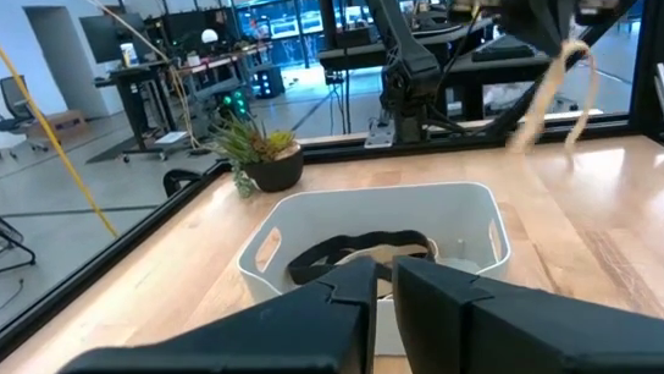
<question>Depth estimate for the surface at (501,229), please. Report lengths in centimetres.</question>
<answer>27.7</answer>
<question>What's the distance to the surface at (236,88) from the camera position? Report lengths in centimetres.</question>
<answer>470.3</answer>
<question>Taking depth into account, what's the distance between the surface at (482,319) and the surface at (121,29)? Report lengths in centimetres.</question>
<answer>478.6</answer>
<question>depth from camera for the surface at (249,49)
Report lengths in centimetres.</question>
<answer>455.0</answer>
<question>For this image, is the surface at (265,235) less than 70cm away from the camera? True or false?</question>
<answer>True.</answer>
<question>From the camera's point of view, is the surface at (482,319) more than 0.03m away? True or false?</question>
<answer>True.</answer>
